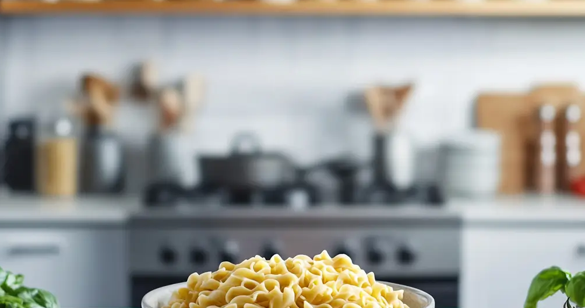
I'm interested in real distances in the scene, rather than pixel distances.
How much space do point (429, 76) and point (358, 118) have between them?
31 cm

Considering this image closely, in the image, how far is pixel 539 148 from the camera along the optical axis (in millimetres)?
3538

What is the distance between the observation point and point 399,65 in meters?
3.67

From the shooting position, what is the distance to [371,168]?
3.46 metres

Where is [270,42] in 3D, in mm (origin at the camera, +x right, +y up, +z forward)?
(-84, 416, 3663)

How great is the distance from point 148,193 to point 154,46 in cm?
75

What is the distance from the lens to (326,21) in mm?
3654

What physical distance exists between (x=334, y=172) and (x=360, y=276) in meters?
2.25

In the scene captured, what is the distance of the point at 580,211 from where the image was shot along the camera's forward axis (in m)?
3.03

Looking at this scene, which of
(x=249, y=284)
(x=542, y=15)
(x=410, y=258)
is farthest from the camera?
(x=542, y=15)

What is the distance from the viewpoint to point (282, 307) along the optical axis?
1048 mm

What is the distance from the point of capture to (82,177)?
11.8 feet

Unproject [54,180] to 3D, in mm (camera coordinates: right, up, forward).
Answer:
(-840, -94, 3447)

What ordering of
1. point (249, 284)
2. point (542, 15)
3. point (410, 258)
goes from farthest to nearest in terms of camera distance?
1. point (542, 15)
2. point (410, 258)
3. point (249, 284)

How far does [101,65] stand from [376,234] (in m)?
1.35

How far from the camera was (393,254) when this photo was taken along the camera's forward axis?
2.90 m

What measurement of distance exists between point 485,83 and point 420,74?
0.24 m

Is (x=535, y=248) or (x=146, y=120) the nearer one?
(x=535, y=248)

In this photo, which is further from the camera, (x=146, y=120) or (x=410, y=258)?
(x=146, y=120)

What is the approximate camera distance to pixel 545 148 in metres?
3.51

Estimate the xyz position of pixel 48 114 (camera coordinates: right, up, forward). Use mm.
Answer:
(-917, 150, 3681)

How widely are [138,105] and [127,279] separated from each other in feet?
3.03

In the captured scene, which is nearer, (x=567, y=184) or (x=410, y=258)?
(x=410, y=258)
